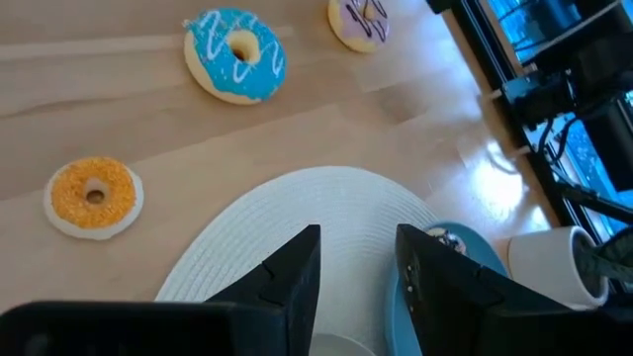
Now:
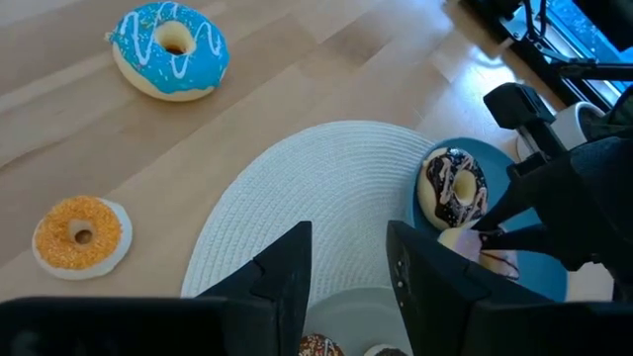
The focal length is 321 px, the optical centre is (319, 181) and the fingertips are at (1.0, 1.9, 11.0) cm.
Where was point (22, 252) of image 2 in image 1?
[34, 191]
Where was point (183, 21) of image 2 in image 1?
[256, 33]
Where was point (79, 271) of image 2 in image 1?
[81, 229]
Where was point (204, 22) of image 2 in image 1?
[273, 41]
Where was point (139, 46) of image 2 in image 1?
[212, 42]
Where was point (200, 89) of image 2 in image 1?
[249, 97]
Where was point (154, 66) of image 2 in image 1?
[218, 64]
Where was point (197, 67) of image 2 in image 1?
[254, 78]
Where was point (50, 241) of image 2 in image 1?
[66, 190]
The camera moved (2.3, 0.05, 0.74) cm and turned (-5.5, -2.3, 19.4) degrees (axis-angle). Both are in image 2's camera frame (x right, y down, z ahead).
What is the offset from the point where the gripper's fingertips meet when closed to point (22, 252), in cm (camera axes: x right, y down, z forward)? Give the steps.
Match in image 1: (34, 191)
Lens distortion: small
Corrected for the turn = (34, 191) rotated by (5.5, 2.3, -19.4) degrees = (73, 249)
Disparity in x = 73 − 22 = 51 px
Pixels from centre = 73 − 319 = -246 px
Depth = (focal length × move right − pixels from centre × move ahead) ÷ disparity = (321 × 2.3 − (-246) × 0.74) ÷ 51 = (738.3 − (-182.04)) ÷ 51 = 920.34 ÷ 51 = 18.0 cm
Right of the camera ≈ -16.9 cm
Down from the camera ≈ 4.1 cm
Offset = (right, down, depth) − fingertips = (-16.9, 4.1, 18.0) − (1.0, 1.9, 11.0) = (-17.9, 2.2, 7.0) cm
Between the fingers? no
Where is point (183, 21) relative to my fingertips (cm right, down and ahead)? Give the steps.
Match in image 1: (256, 33)
Lens distortion: small
Corrected for the turn = (256, 33) rotated by (5.5, 2.3, -19.4) degrees = (214, 25)
Disparity in x = 214 − 183 = 31 px
Pixels from centre = 214 − 319 = -105 px
Depth = (focal length × move right − pixels from centre × move ahead) ÷ disparity = (321 × 2.3 − (-105) × 0.74) ÷ 31 = (738.3 − (-77.7)) ÷ 31 = 816 ÷ 31 = 26.3 cm
Right of the camera ≈ -11.3 cm
Down from the camera ≈ -13.3 cm
Offset = (right, down, depth) − fingertips = (-11.3, -13.3, 26.3) − (1.0, 1.9, 11.0) = (-12.3, -15.2, 15.3) cm
Between the fingers? no
